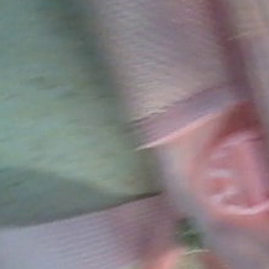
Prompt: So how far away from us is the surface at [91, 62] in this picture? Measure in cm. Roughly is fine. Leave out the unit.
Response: 21

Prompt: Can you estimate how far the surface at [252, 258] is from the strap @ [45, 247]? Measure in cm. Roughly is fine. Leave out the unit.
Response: 8

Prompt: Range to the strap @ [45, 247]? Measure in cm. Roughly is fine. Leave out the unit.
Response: 20

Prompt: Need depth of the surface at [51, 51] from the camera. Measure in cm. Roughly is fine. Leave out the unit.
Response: 20

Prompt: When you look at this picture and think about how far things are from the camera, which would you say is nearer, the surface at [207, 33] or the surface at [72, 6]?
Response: surface at [207, 33]

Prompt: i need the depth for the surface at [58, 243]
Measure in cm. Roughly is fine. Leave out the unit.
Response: 20

